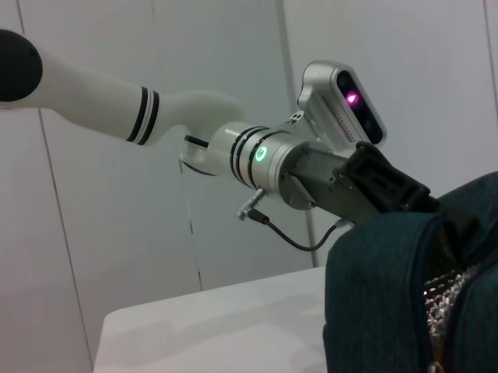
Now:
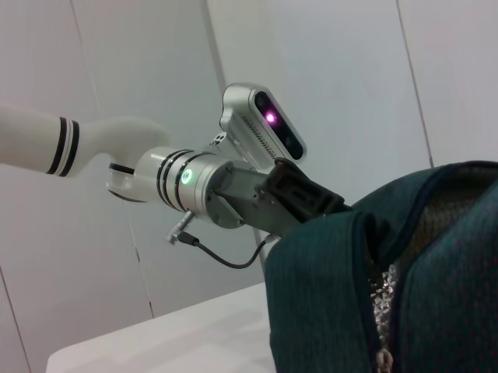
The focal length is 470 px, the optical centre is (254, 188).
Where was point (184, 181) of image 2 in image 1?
[257, 158]
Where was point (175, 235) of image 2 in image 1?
[245, 212]
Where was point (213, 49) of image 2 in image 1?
[284, 26]
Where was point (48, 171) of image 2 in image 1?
[128, 138]
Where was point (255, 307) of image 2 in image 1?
[310, 291]
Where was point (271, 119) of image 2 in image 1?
[352, 100]
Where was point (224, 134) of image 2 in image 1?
[301, 112]
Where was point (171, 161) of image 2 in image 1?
[246, 137]
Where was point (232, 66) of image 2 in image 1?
[302, 45]
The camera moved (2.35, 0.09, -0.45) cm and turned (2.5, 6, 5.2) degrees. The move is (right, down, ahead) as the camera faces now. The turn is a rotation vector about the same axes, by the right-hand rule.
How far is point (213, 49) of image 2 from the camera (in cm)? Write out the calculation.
In image 1: (284, 26)
Lens distortion: small
Without the rotation = (284, 26) rotated by (-2.5, -6, -5.2) degrees = (221, 49)
Parallax in x = 221 - 213 = 8 px, too small to triangulate
Depth ~ 148.4 cm
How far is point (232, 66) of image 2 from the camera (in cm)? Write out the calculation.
In image 1: (302, 45)
Lens distortion: small
Without the rotation = (302, 45) rotated by (-2.5, -6, -5.2) degrees = (240, 66)
Parallax in x = 240 - 232 = 8 px, too small to triangulate
Depth ~ 132.6 cm
